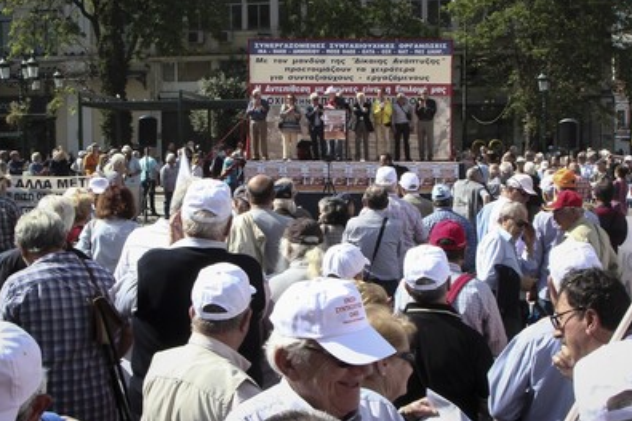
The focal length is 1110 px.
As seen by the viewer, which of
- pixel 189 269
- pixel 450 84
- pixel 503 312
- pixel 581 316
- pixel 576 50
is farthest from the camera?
pixel 576 50

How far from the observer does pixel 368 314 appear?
13.9 feet

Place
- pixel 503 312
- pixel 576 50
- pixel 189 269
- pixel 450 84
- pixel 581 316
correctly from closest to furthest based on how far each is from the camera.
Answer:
pixel 581 316 < pixel 189 269 < pixel 503 312 < pixel 450 84 < pixel 576 50

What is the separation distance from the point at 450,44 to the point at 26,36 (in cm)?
2810

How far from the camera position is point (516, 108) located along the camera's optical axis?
5147 cm

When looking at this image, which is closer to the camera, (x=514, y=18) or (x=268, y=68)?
(x=268, y=68)

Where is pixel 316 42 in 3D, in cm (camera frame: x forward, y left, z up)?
(2635, 0, 401)

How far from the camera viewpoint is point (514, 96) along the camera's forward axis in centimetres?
5237

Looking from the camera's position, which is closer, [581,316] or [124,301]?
[581,316]

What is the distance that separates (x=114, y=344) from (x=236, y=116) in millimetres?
47093

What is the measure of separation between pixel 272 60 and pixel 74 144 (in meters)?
30.8

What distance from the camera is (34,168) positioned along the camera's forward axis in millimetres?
29653

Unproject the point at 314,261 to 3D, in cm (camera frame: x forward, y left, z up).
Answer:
(658, 1, -30)

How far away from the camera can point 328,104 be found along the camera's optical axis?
1020 inches

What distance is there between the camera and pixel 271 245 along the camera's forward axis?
8.49 meters

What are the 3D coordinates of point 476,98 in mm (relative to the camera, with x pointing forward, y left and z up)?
(58908, -8542, 5979)

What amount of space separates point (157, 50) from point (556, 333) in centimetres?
4816

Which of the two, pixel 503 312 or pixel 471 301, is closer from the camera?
pixel 471 301

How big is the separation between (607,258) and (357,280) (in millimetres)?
3422

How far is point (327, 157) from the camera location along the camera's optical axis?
1026 inches

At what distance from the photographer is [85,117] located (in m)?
56.3

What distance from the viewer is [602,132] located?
2505 inches

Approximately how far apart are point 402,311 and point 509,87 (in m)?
50.0
